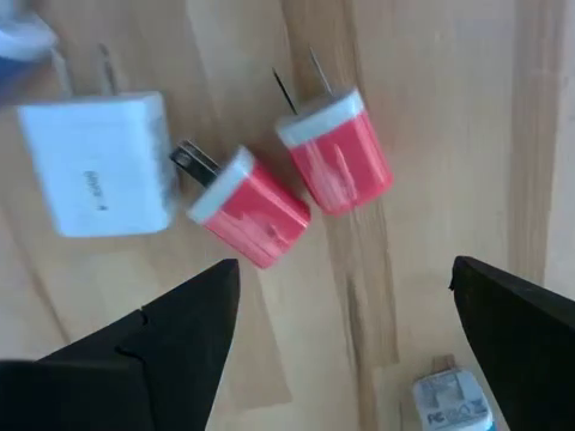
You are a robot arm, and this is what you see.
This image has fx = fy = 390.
Identify whichever of the spot at (265, 28) and the spot at (458, 335) lies farther from the camera.
the spot at (458, 335)
Would you say the white plug at (98, 165) is behind the spot at (387, 290), depth-wise, from the camera's view?
no
What is the distance between the camera and the spot at (120, 34) (centimeters)?
14.0 cm
Between the white plug at (98, 165) and the spot at (387, 290), what's the distance (centimeters)?
13.2 cm
Looking at this photo, would you say the spot at (203, 337) is nearer to the camera than the spot at (26, 230)?
yes
If I'm looking through this camera, how far away is the spot at (567, 202) (centimeters)?
16.4 cm
